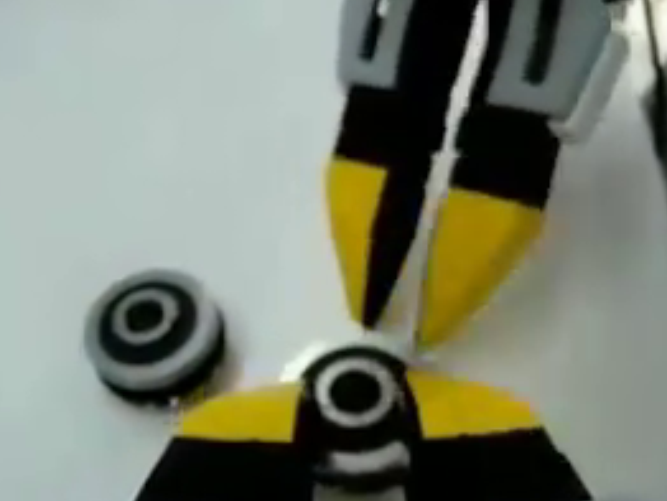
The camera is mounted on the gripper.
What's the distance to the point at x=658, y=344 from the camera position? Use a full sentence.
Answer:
The camera is separated from the point at x=658, y=344 by 14.9 cm.
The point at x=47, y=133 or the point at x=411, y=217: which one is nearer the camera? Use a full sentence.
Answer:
Weighing the point at x=47, y=133 against the point at x=411, y=217 for camera distance, the nearer is the point at x=411, y=217.
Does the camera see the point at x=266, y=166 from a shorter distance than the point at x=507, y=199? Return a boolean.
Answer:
False
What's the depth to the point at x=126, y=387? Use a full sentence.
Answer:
By my estimate, the point at x=126, y=387 is 14.2 cm from the camera.
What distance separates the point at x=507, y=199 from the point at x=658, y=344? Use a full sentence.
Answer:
The actual distance between the point at x=507, y=199 and the point at x=658, y=344 is close to 7.9 cm.
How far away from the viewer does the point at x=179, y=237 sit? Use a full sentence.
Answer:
The distance between the camera and the point at x=179, y=237 comes out to 20.2 cm.
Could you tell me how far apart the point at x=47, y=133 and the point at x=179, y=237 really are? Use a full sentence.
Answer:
A straight line from the point at x=47, y=133 to the point at x=179, y=237 would be 12.7 cm long.
